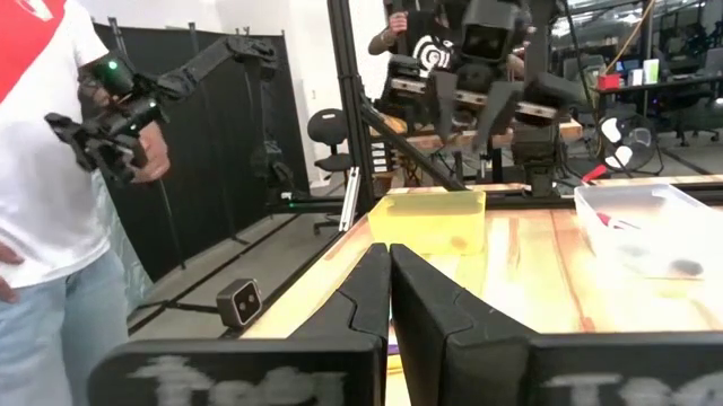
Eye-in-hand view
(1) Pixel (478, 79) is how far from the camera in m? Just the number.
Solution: 0.369
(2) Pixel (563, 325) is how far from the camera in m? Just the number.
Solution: 0.384
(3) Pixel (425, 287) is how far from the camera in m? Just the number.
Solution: 0.077
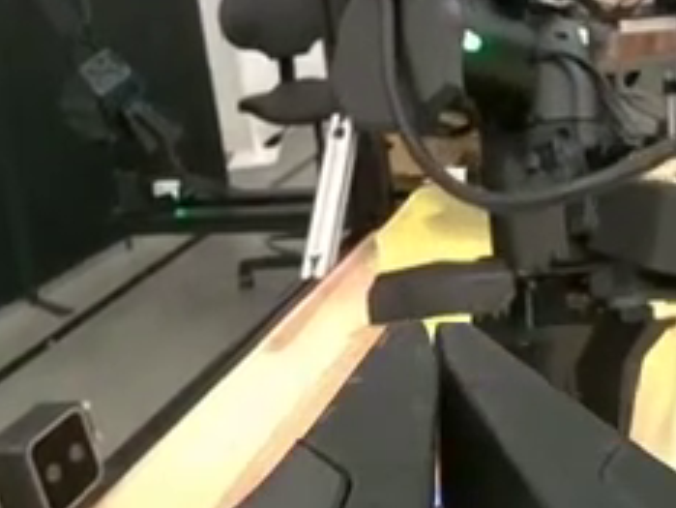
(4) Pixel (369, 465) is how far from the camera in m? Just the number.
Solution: 0.072
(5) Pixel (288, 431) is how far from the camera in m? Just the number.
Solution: 0.524
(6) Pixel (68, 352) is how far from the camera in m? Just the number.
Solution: 2.626
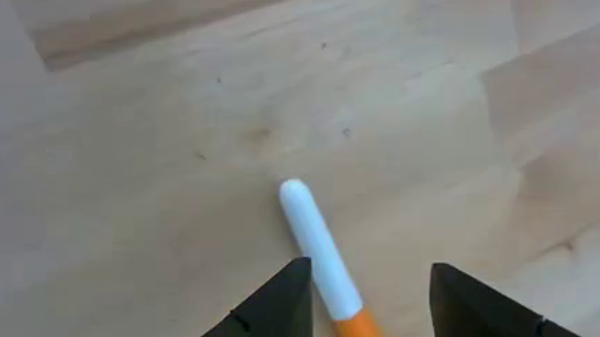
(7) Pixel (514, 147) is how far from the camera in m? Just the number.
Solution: 0.178
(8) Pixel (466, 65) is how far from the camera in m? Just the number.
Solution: 0.165
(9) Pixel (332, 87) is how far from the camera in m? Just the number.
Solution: 0.149
